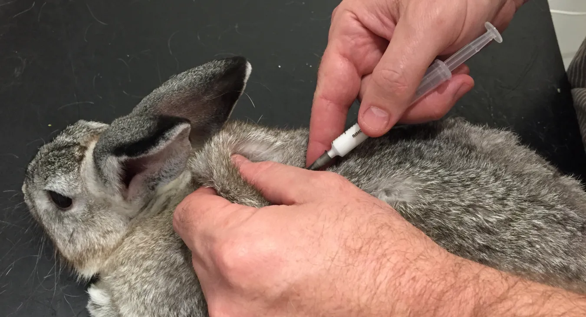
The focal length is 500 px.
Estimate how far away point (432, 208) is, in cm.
26.9
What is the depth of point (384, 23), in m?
0.318
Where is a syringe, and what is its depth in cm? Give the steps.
Location: (422, 90)
Endpoints: (311, 169), (497, 30)
Apparent size = sqrt((497 - 311)^2 + (169 - 30)^2) = 232 px
Physical size: about 13.5 cm
Depth = focal length * physical size / apparent size = 500 * 13.5 / 232 = 29.1 cm
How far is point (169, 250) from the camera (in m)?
0.293
